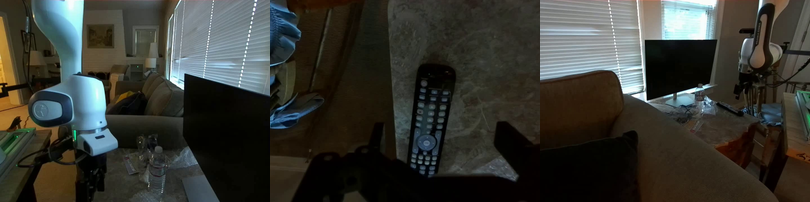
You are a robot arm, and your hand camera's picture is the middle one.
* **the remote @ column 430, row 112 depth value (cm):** 26
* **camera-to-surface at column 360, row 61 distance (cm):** 86
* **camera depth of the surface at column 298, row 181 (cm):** 98
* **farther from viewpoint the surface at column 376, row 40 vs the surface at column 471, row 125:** surface at column 376, row 40
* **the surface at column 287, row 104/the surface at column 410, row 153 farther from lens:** surface at column 287, row 104
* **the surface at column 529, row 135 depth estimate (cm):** 29
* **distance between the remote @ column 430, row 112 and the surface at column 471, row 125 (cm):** 7
